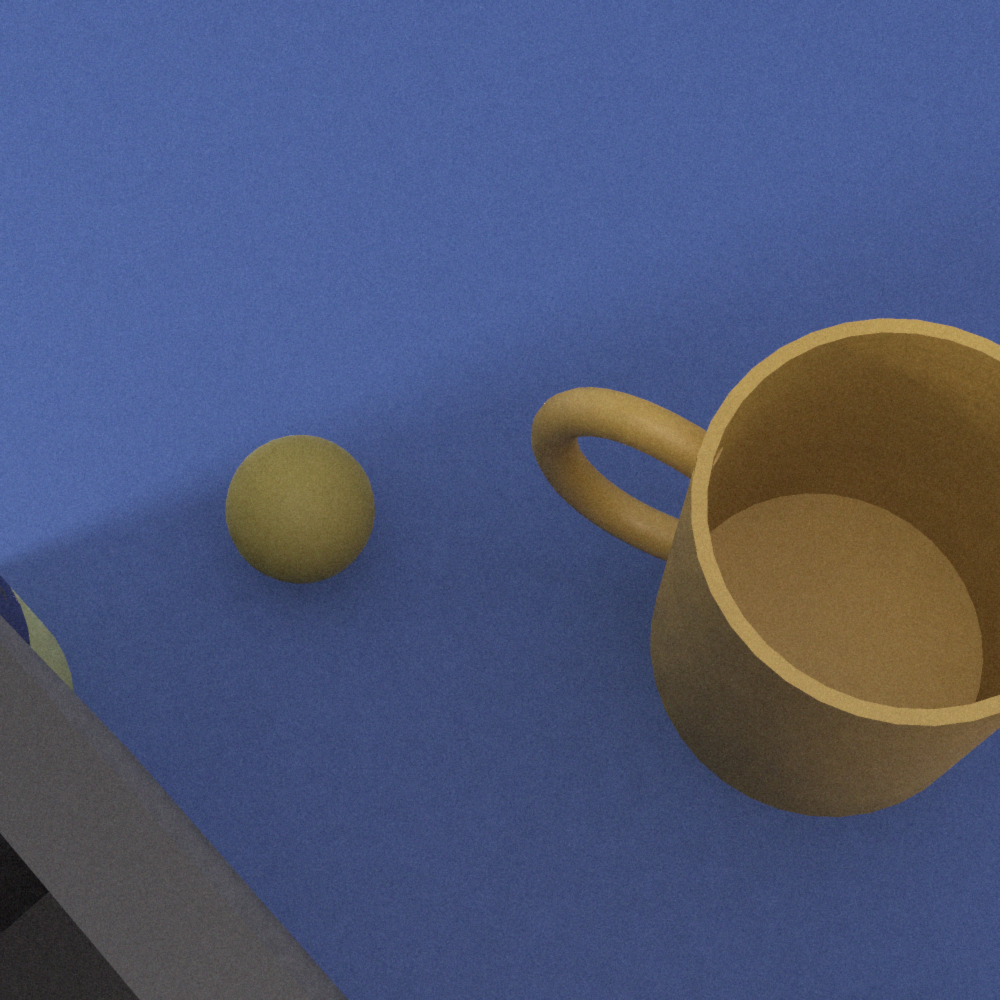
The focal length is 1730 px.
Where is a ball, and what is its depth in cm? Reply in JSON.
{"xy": [300, 509], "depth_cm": 38.3}
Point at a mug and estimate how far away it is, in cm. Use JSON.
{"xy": [818, 560], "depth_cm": 41.0}
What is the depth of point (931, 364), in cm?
34.3
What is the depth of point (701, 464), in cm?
32.3
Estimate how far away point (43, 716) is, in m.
0.177
